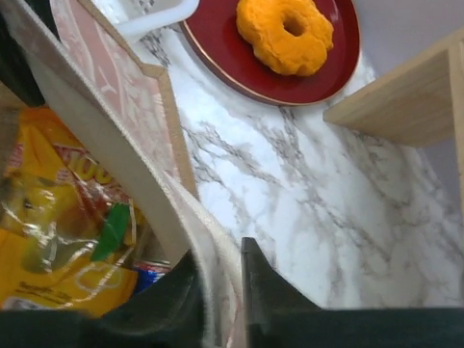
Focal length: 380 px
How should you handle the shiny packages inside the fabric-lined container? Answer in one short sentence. Grip one gently by its edge and lift it straight up, clear of the container's side.
How far across, left or right, is the red plate near (223, 55) from the jaws? 0.018 m to the left
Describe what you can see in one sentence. A fabric-lined container holding shiny yellow and orange packages sits on a white marbled surface, near a dark red plate with a ring-shaped item on it and a wooden object at the right.
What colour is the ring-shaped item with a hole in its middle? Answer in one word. Orange
From the camera, how far is the red plate near (223, 55)? 0.487 m
